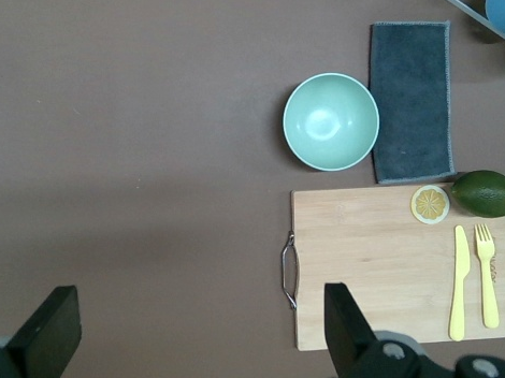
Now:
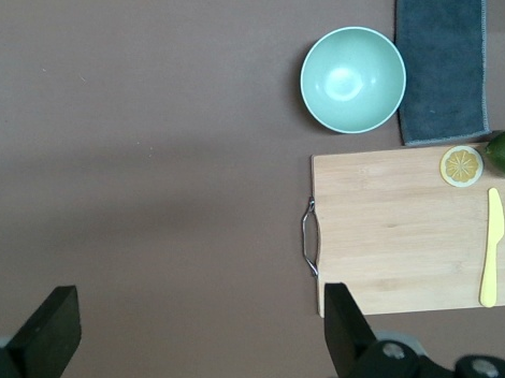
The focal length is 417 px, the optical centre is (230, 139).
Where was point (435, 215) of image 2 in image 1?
[407, 250]
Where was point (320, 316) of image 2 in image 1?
[298, 349]
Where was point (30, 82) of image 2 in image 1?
[24, 112]
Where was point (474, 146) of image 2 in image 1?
[441, 186]
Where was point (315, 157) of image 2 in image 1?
[295, 192]
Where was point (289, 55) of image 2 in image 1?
[273, 96]
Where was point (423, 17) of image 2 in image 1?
[394, 67]
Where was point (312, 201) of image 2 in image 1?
[291, 235]
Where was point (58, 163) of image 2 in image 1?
[46, 192]
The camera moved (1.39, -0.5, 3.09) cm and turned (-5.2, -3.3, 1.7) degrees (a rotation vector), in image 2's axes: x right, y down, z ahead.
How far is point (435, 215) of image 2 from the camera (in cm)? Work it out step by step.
Match in image 1: (407, 250)
Lens distortion: small
Corrected for the turn = (407, 250) rotated by (5.2, 3.3, -1.7) degrees = (435, 207)
Disparity in y = 207 - 215 = -8 px, too small to triangulate
Estimated depth: about 58.1 cm
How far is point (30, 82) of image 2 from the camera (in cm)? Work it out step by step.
Match in image 1: (24, 112)
Lens distortion: small
Corrected for the turn = (24, 112) rotated by (5.2, 3.3, -1.7) degrees = (50, 81)
Disparity in x = 50 - 30 = 20 px
Pixels from centre = 50 - 230 = -180 px
Depth = (focal length * move right - pixels from centre * move ahead) / disparity = (417 * 1.39 - (-180) * 3.09) / 20 = (579.63 - (-556.2)) / 20 = 1135.83 / 20 = 56.8 cm
